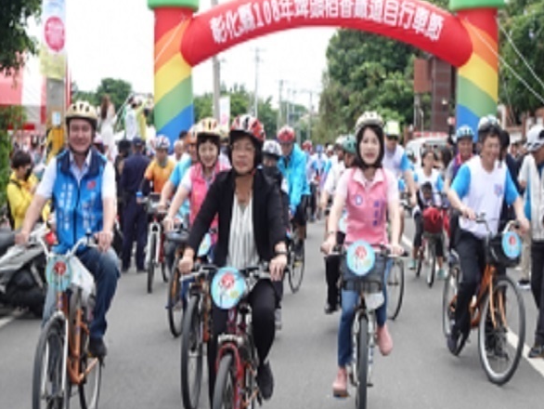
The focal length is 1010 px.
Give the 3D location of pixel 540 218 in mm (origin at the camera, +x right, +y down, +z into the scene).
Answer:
(2267, 121, 8538)

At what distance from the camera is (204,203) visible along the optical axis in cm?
566

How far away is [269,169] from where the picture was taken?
38.4ft

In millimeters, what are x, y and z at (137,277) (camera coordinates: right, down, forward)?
(-1803, 979, 13601)

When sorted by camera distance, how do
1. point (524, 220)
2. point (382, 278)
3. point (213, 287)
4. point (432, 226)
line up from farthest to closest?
1. point (432, 226)
2. point (524, 220)
3. point (382, 278)
4. point (213, 287)

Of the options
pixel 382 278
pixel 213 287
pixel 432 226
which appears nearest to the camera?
pixel 213 287

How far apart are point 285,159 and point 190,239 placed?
332 inches

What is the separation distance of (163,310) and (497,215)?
4.21 metres

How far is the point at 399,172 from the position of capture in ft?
38.7

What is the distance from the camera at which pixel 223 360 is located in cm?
476

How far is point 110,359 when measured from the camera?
8299 mm

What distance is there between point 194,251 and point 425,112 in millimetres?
51356

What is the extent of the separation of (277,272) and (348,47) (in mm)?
52657

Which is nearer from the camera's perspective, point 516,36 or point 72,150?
point 72,150

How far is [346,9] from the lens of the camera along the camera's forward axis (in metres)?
21.9

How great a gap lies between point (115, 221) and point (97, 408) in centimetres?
129

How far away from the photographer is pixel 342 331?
640cm

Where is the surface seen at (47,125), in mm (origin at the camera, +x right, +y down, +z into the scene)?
(-3457, -1210, 15587)

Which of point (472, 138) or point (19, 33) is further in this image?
point (19, 33)

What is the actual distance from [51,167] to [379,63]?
50.5 metres

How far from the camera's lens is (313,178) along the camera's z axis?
2395 centimetres

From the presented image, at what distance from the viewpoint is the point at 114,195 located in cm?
625

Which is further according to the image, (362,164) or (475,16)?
(475,16)
